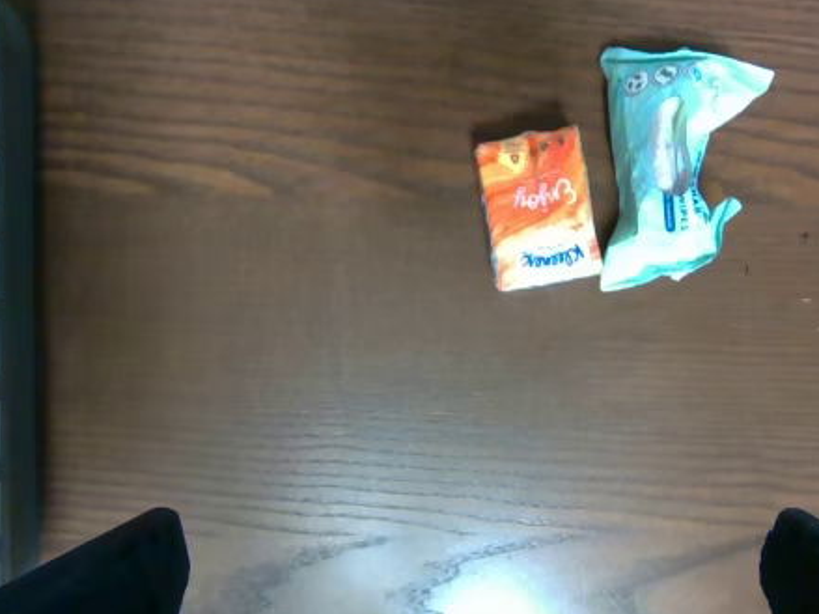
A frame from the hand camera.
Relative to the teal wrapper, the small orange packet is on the left in the image.
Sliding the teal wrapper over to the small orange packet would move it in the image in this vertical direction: down.
